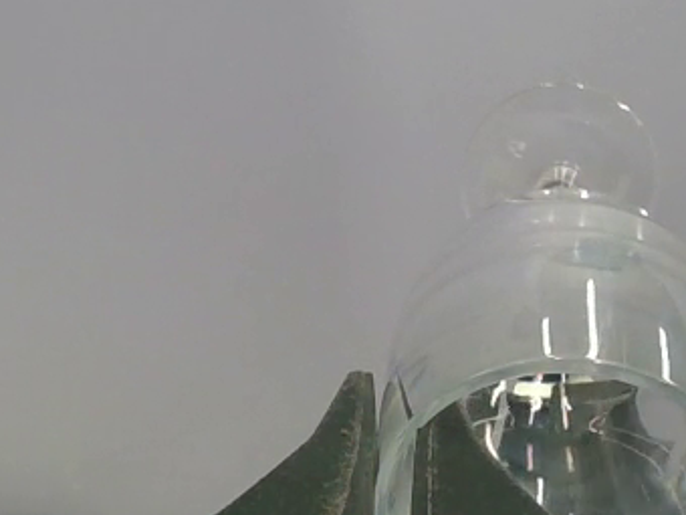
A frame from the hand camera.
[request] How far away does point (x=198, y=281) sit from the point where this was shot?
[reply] 66.5 cm
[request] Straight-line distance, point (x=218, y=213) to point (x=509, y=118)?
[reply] 24.0 cm
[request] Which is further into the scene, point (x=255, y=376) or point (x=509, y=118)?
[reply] point (x=255, y=376)
